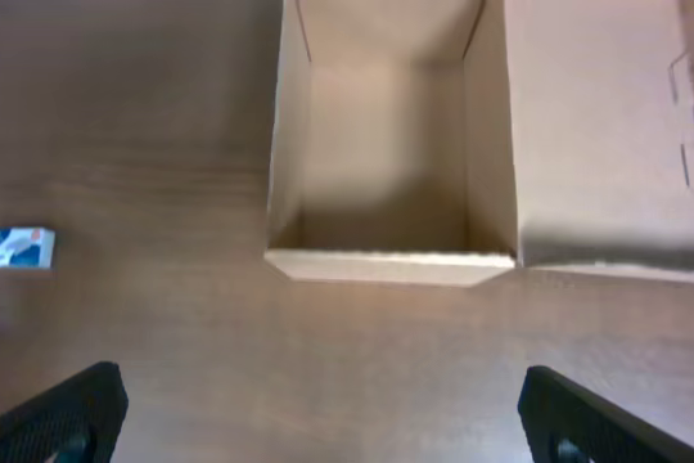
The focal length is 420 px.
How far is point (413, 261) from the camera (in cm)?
22.1
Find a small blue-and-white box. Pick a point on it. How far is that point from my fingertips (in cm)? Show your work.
Where the fingertips would meet: at (323, 383), depth ≈ 9.5 cm
Small blue-and-white box: at (21, 246), depth ≈ 34.3 cm
Ahead = object depth − fingertip depth = 34.3 − 9.5 = 24.8 cm
Right of the fingertips ≈ -25.1 cm
Down from the fingertips ≈ -2.1 cm
Straight-line distance = √(ahead² + right² + down²) = √(24.8² + (-25.1)² + (-2.1)²) = 35.3 cm
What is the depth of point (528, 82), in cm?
24.8
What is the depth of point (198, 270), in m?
0.337
